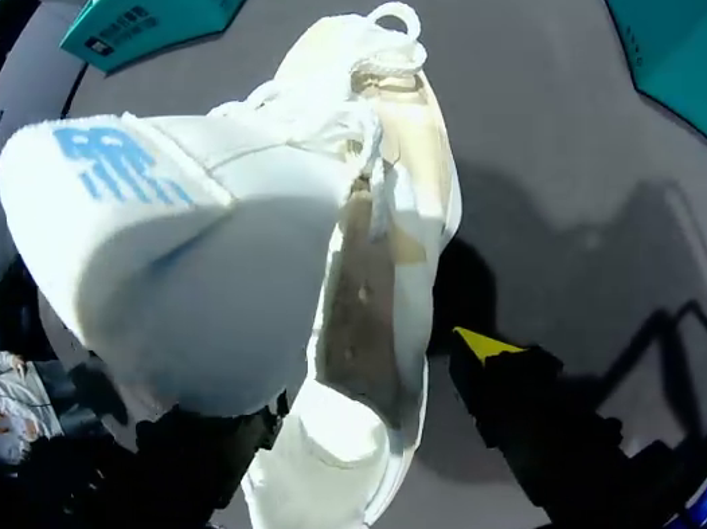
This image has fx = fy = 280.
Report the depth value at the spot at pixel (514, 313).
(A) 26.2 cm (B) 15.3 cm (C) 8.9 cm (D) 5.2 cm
B
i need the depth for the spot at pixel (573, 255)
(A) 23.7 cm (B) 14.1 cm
B
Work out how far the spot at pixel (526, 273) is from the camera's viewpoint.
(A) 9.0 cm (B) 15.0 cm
B
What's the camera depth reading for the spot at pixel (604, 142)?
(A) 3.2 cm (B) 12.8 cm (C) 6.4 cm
B
